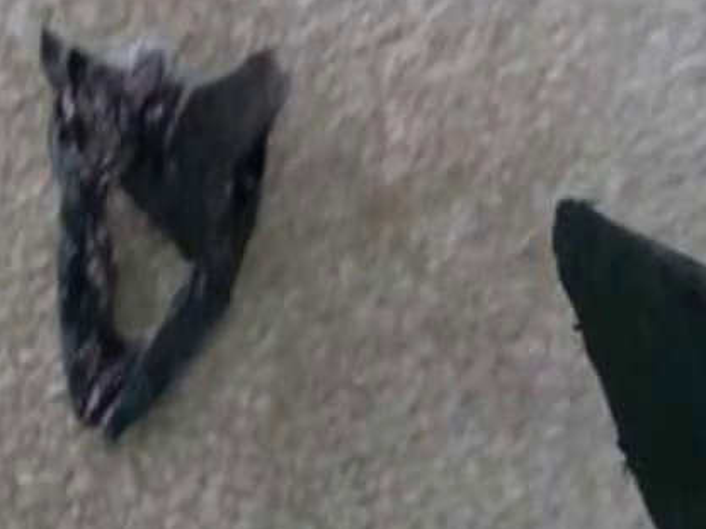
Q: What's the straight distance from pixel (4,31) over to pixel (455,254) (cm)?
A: 8.7
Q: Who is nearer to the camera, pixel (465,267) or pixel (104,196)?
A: pixel (104,196)
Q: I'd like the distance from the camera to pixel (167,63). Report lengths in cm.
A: 14.2
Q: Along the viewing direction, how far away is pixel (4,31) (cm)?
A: 13.8
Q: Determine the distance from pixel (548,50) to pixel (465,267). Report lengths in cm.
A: 3.5
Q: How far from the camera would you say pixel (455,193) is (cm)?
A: 15.7
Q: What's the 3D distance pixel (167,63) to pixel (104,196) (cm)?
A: 2.2
